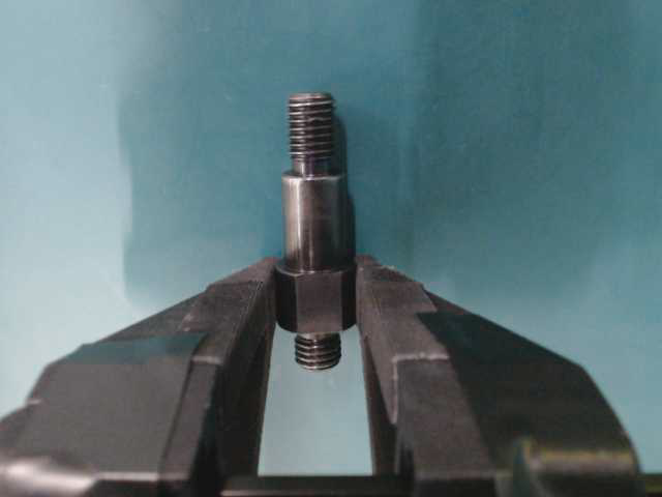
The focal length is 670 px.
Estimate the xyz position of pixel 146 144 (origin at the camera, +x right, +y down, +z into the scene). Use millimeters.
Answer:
(-42, -27, 158)

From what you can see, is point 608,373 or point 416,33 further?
point 608,373

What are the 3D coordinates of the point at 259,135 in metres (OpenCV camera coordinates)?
(-0.016, -0.029, 0.158)

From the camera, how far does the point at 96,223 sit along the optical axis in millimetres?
164

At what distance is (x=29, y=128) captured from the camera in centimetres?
15.6

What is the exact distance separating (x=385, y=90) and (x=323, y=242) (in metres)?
0.038

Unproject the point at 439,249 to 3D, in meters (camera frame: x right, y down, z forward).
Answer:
(0.028, -0.002, 0.169)

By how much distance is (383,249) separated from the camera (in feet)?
0.553

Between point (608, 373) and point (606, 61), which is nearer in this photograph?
point (606, 61)

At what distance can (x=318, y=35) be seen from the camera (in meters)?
0.151

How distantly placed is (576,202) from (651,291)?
0.034 m

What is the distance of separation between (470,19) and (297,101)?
4.3 centimetres

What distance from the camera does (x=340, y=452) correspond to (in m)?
0.192

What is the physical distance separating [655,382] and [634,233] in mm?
45

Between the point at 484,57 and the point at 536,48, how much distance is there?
0.47 inches

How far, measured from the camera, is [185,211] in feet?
0.537

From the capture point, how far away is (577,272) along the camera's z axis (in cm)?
17.3

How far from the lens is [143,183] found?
0.161m

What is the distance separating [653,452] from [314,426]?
97mm

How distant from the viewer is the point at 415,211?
166mm

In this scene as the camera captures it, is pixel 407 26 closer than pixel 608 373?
Yes
